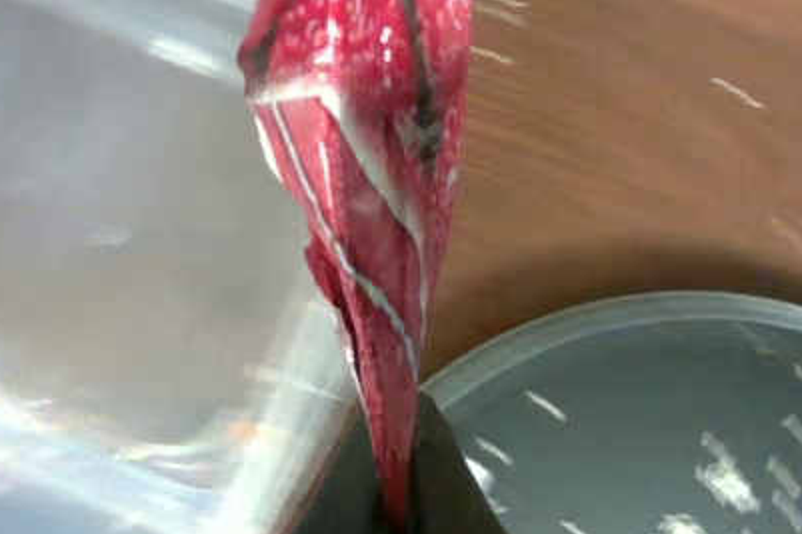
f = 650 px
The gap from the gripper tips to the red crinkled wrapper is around 5cm.
